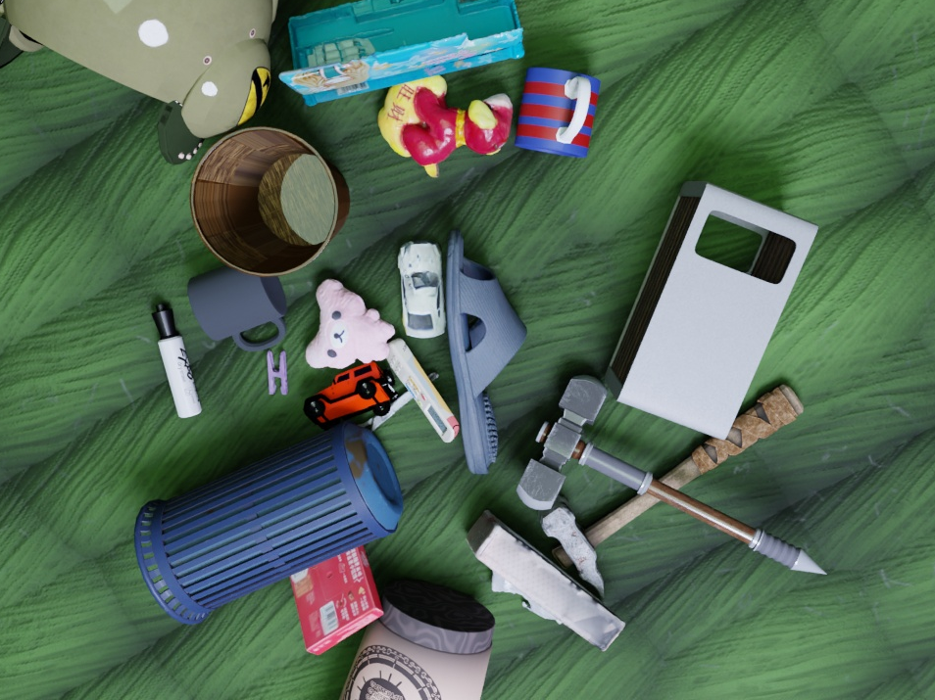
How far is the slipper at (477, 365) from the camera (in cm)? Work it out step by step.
Edges: (460, 233), (477, 475)
Actual size parallel to the image plane ≈ 25.4 cm
Apparent size = √((477 - 460)² + (475 - 233)²) = 243 px
Focal length ≈ 900 px
Distance from the camera = focal length · actual size / apparent size = 900 · 25.4 / 243 = 94.1 cm
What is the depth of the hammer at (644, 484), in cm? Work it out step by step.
Edges: (520, 498), (821, 570)
Actual size parallel to the image plane ≈ 32.5 cm
Apparent size = √((821 - 520)² + (570 - 498)²) = 309 px
Distance from the camera = focal length · actual size / apparent size = 900 · 32.5 / 309 = 94.7 cm
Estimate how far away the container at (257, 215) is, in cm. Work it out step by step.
Edges: (189, 201), (350, 201)
Actual size parallel to the image plane ≈ 15.7 cm
Apparent size = 350 - 189 = 161 px
Distance from the camera = focal length · actual size / apparent size = 900 · 15.7 / 161 = 87.8 cm
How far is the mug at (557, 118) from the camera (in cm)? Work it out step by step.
Edges: (565, 70), (550, 153)
Actual size parallel to the image plane ≈ 8.4 cm
Apparent size = √((565 - 550)² + (153 - 70)²) = 84 px
Distance from the camera = focal length · actual size / apparent size = 900 · 8.4 / 84 = 90.0 cm
